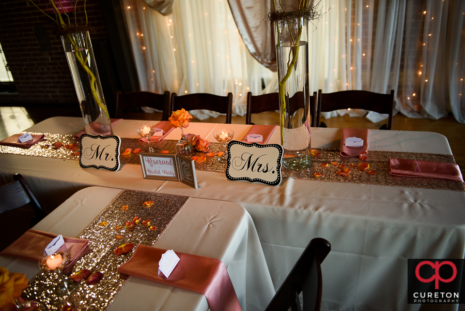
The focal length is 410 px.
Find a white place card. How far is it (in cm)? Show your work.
Location: (168, 263)
Edges: (159, 275), (173, 251)
Size in the image = √((173 - 159)² + (275 - 251)²) = 28 px
Real size ≈ 9.1 cm
Distance from the camera = focal length · real size / size in the image = 410 · 9.1 / 28 = 133.2 cm
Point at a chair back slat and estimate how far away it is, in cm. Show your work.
Location: (203, 103)
Edges: (171, 100), (232, 106)
Size in the image = √((232 - 171)² + (106 - 100)²) = 61 px
Real size ≈ 39.2 cm
Distance from the camera = focal length · real size / size in the image = 410 · 39.2 / 61 = 263.5 cm
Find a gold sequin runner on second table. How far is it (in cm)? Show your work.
Location: (107, 246)
Edges: (47, 308), (169, 194)
Size in the image = √((169 - 47)² + (308 - 194)²) = 167 px
Real size ≈ 60.9 cm
Distance from the camera = focal length · real size / size in the image = 410 · 60.9 / 167 = 149.5 cm
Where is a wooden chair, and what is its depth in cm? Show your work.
Location: (356, 103)
Edges: (318, 101), (392, 105)
Size in the image = √((392 - 318)² + (105 - 101)²) = 74 px
Real size ≈ 43.2 cm
Distance from the camera = focal length · real size / size in the image = 410 · 43.2 / 74 = 239.4 cm
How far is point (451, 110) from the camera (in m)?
3.60
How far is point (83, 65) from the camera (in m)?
2.07
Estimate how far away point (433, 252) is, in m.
1.47
